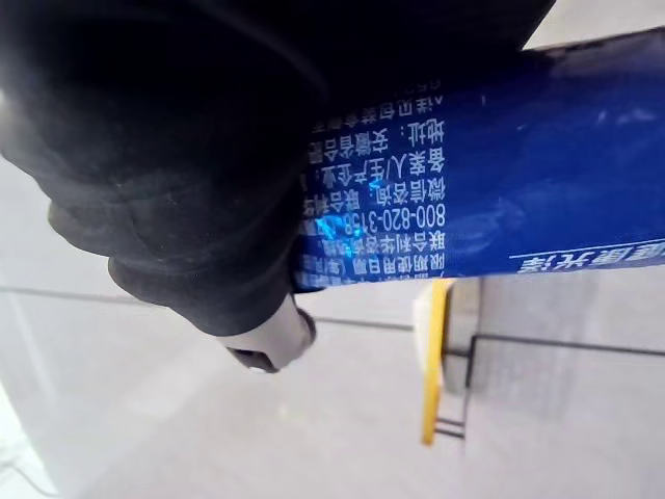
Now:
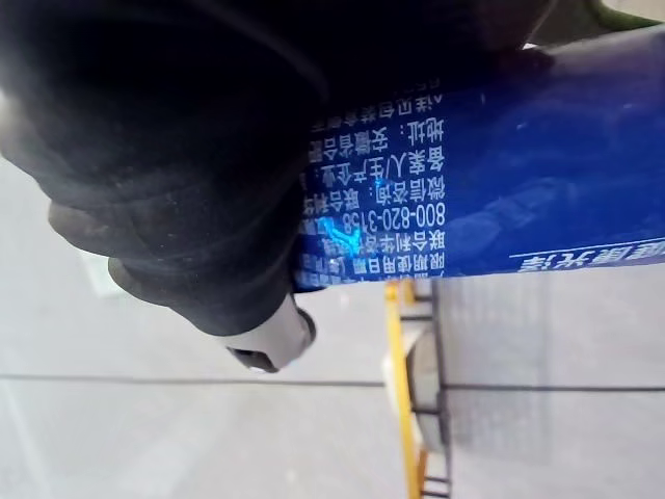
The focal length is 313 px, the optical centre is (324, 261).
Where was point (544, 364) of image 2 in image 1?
[579, 322]
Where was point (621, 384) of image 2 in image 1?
[656, 348]
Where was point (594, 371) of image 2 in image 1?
[631, 333]
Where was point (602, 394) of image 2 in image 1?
[633, 357]
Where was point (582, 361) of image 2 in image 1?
[620, 322]
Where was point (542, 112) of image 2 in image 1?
moved
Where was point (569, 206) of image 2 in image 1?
on the gripper
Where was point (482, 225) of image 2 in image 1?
moved
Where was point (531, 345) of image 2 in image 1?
[570, 302]
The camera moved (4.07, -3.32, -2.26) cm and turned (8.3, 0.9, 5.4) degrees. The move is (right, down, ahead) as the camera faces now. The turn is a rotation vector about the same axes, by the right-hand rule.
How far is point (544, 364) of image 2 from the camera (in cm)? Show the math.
Same point in image 1: (579, 322)
Lens distortion: small
Corrected for the turn = (579, 322) rotated by (-8.3, -0.9, -5.4) degrees = (586, 345)
Parallax in x = 586 - 544 = 42 px
Pixels from centre = 586 - 324 = 262 px
Depth = (focal length × move right - pixels from centre × move ahead) / parallax = (313 × 4.07 - 262 × (-2.26)) / 42 = (1273.91 - (-592.12)) / 42 = 1866.03 / 42 = 44.4 cm
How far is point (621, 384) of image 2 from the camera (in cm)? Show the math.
Same point in image 1: (656, 348)
Lens distortion: too large to triangulate
Depth by eye ≈ 40.9 cm
